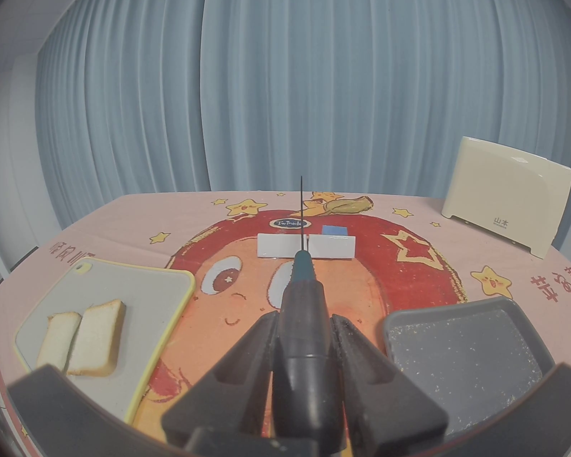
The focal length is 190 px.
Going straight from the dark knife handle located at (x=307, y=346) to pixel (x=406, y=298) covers 14 cm.
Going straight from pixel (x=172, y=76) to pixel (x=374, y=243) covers 119 cm.
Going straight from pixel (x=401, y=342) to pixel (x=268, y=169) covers 93 cm.
